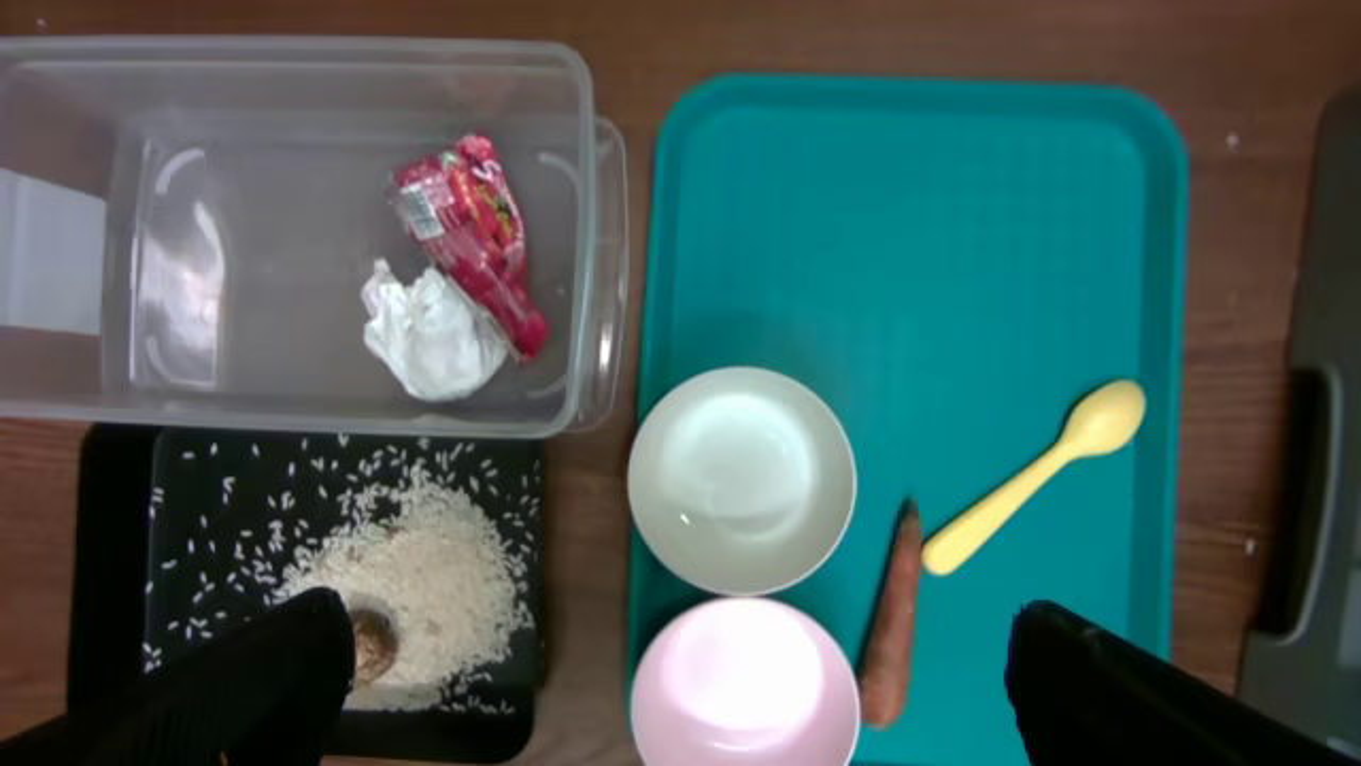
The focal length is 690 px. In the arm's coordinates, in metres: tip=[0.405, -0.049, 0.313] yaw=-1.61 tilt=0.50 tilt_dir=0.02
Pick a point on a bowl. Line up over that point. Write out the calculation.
Bowl: pixel (738, 460)
Going straight down, the gripper lands at: (696, 466)
Error right in the picture ≈ 0.025 m
Error up in the picture ≈ 0.004 m
Picture right, in the arm's axes = (cos(yaw), sin(yaw)) = (cos(-1.61), sin(-1.61)) = (-0.039, -0.999)
Picture up, in the arm's axes = (-sin(yaw), cos(yaw)) = (0.999, -0.039)
Move = error right × picture right + error up × picture up = 0.025 × (-0.039, -0.999) + 0.004 × (0.999, -0.039) = (0.003, -0.025) m
Goal = tip + move = (0.405, -0.049) + (0.003, -0.025) = (0.408, -0.074) m
Length of the move = √(0.003² + (-0.025)²) = 0.025 m
Already lined up (within 0.02 m)? 0.025 ≥ 0.02, so no
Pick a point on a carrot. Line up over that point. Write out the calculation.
Carrot: pixel (885, 667)
Going straight down, the gripper lands at: (696, 466)
Error right in the picture ≈ 0.106 m
Error up in the picture ≈ -0.108 m
Picture right, in the arm's axes = (cos(yaw), sin(yaw)) = (cos(-1.61), sin(-1.61)) = (-0.039, -0.999)
Picture up, in the arm's axes = (-sin(yaw), cos(yaw)) = (0.999, -0.039)
Move = error right × picture right + error up × picture up = 0.106 × (-0.039, -0.999) + (-0.108) × (0.999, -0.039) = (-0.112, -0.102) m
Goal = tip + move = (0.405, -0.049) + (-0.112, -0.102) = (0.293, -0.151) m
Length of the move = √((-0.112)² + (-0.102)²) = 0.151 m
Already lined up (within 0.02 m)? 0.151 ≥ 0.02, so no
